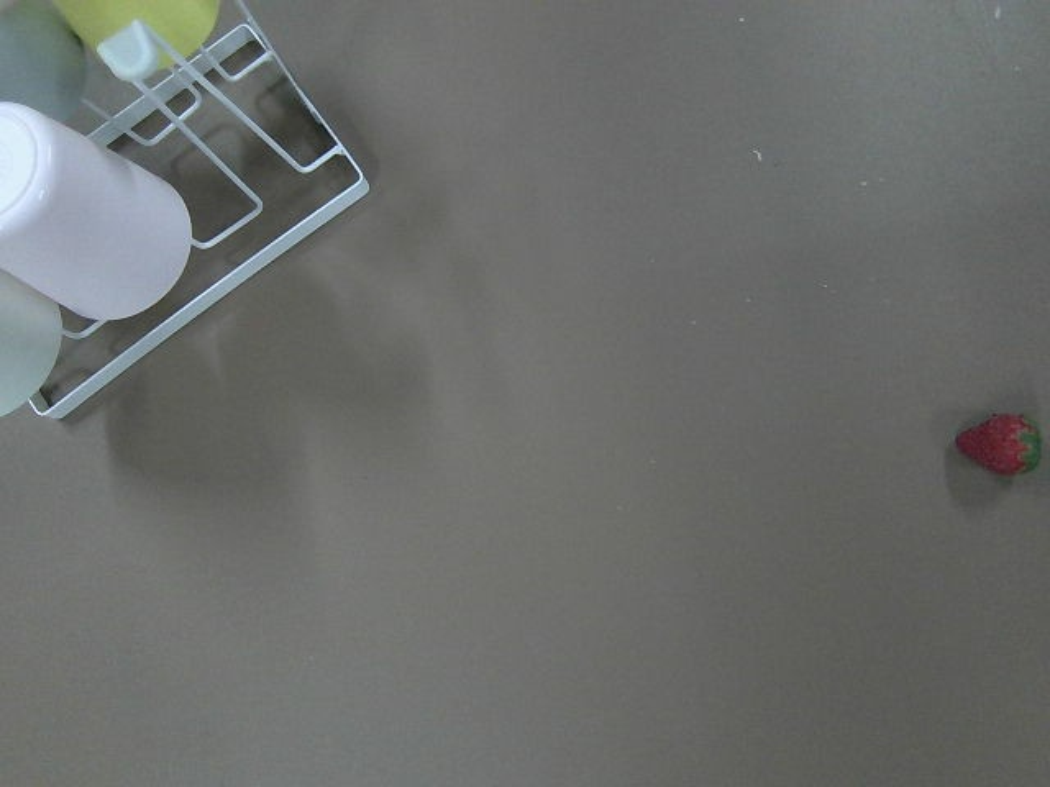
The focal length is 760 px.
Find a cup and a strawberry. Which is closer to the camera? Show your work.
Cup: at (95, 233), depth ~ 31.4 cm
Strawberry: at (1004, 443), depth ~ 37.1 cm
Compare the depths: 31.4 < 37.1
Closer: cup
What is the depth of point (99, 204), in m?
0.310
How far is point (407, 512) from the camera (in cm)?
41.4
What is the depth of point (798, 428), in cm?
40.6
